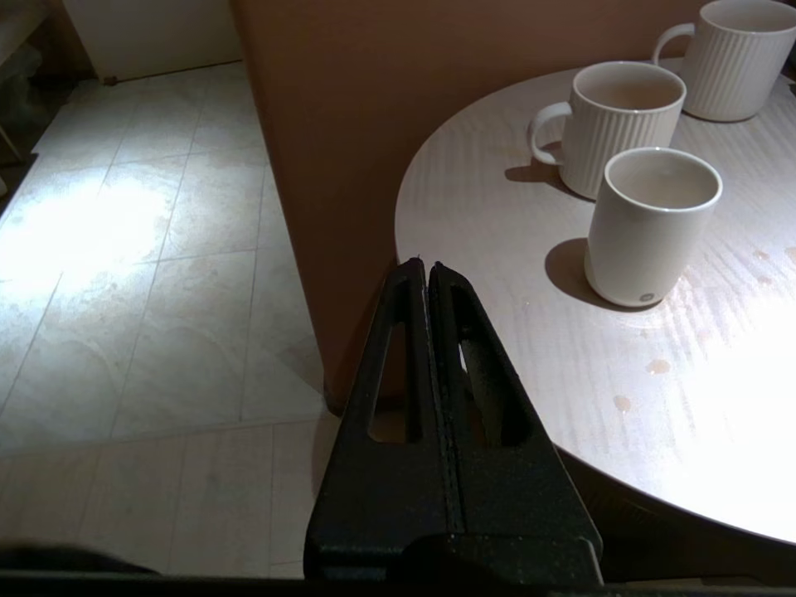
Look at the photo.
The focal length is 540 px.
Q1. If the image were cropped to keep only x >= width / 2, would the plain cup at (662, 187) be cut out?
A1. no

Q2. If we cropped this photo down to only its right half, would the plain cup at (662, 187) still be in it?
A2. yes

